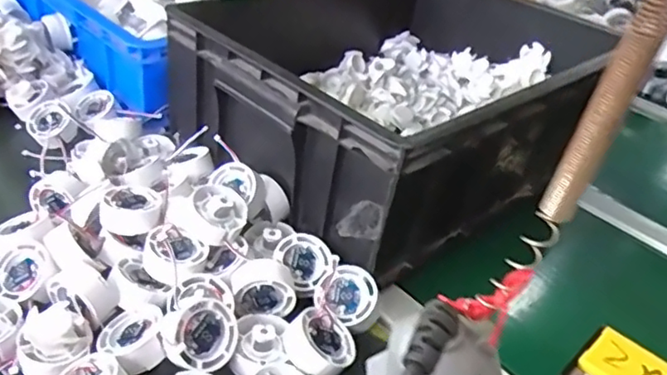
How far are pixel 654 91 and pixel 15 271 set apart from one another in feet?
3.249

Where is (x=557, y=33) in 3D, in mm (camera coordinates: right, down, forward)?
(288, -201, 808)

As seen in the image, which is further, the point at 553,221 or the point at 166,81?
the point at 166,81

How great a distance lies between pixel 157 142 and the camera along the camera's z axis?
0.678 metres

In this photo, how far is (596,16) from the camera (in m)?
1.216

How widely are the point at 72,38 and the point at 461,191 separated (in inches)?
21.92

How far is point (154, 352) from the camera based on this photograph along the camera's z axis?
0.431 m

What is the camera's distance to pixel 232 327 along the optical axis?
1.482ft

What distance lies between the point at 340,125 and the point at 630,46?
0.368m

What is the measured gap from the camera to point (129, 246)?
51.3cm

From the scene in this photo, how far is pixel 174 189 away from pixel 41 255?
0.469 feet

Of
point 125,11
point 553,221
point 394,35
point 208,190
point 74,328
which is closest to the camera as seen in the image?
point 553,221

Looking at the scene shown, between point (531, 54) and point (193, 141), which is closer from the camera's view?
point (193, 141)

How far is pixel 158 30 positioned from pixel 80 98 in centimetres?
14.3

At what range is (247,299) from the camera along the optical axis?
1.638ft

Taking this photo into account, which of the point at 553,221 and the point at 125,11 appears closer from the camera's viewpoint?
the point at 553,221

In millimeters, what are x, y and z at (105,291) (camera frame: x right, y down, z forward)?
(-186, 85, 465)

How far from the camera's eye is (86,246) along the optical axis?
1.678ft

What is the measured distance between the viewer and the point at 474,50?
90.1 cm

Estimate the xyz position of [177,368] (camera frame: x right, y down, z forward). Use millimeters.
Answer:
(-119, 138, 439)

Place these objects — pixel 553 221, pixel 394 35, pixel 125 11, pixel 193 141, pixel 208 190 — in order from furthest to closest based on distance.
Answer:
pixel 394 35 → pixel 125 11 → pixel 193 141 → pixel 208 190 → pixel 553 221

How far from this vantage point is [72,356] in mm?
427

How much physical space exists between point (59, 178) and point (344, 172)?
27.9cm
